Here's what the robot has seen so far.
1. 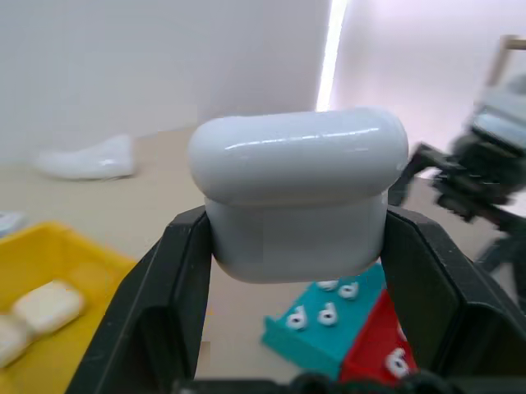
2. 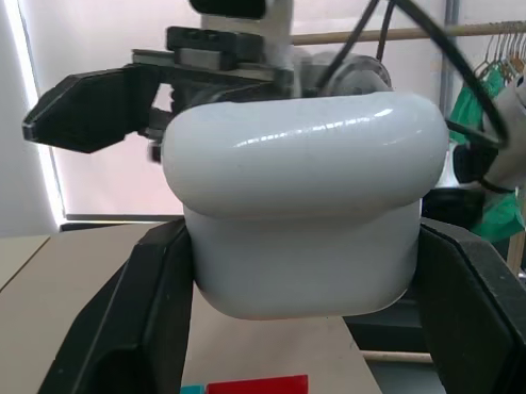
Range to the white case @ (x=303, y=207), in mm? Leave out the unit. 77
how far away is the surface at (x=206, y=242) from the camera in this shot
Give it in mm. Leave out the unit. 88
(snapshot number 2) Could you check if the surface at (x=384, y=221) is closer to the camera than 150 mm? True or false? true
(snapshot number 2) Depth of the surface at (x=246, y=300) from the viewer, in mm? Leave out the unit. 92
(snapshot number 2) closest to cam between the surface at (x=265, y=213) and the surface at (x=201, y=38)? surface at (x=265, y=213)
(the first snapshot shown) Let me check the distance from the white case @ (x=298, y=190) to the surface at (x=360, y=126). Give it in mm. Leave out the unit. 20
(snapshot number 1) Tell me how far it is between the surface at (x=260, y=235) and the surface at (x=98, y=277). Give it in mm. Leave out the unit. 241
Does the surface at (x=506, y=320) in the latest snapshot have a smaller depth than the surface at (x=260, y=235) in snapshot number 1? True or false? true
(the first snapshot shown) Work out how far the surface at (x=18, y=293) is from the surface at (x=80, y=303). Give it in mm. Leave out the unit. 57
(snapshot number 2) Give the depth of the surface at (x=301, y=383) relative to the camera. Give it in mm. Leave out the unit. 285
